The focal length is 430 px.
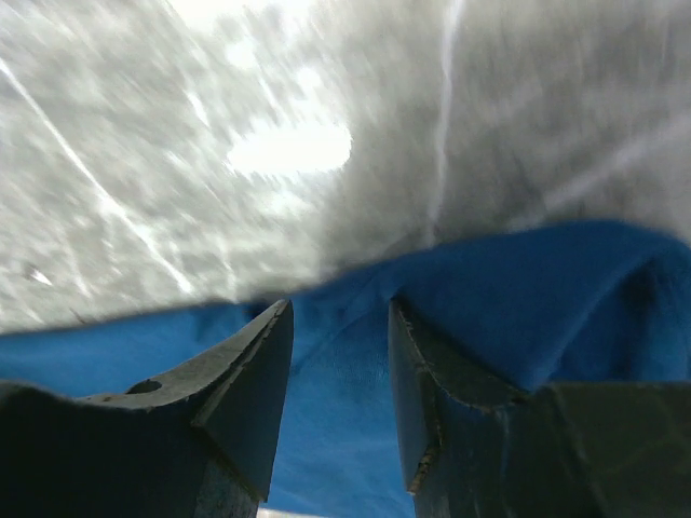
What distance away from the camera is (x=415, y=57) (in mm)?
103

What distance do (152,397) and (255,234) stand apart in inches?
3.69

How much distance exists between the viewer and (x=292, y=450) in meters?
0.23

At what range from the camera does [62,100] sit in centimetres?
14.0

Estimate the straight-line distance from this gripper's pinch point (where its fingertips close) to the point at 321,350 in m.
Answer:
0.03

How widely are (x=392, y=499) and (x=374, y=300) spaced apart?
6.01 inches

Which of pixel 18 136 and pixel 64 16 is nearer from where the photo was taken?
pixel 64 16

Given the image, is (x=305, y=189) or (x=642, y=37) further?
(x=305, y=189)

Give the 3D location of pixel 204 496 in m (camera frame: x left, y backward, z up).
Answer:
(0.025, -0.071, -0.041)

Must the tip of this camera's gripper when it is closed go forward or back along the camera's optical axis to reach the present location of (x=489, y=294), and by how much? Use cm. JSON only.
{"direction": "back", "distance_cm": 2.1}

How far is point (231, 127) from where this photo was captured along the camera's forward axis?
12.9cm

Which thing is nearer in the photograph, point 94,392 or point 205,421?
point 205,421

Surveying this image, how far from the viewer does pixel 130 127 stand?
0.457ft

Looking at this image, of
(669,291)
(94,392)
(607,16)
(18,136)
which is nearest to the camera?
(607,16)

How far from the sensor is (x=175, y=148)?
14.0 cm

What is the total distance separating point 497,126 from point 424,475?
0.271ft

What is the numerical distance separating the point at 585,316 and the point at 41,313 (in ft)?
0.90

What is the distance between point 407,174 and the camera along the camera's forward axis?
12.3 cm

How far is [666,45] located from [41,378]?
34.5cm

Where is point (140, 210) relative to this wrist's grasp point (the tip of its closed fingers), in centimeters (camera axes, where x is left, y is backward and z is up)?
(7.7, -1.4, 3.6)

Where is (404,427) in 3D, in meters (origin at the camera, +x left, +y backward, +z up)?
(-0.012, -0.103, -0.042)

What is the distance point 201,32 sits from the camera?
11.3 centimetres

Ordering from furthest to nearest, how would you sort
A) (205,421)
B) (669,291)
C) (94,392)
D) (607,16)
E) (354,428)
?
(94,392), (354,428), (669,291), (607,16), (205,421)

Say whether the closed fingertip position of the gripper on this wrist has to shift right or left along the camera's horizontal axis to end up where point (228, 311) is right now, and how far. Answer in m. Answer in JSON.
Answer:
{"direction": "left", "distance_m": 0.050}

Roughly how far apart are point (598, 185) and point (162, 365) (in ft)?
0.71

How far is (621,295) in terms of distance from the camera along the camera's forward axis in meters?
0.12

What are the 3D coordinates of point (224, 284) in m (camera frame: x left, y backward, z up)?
(0.055, -0.178, -0.012)
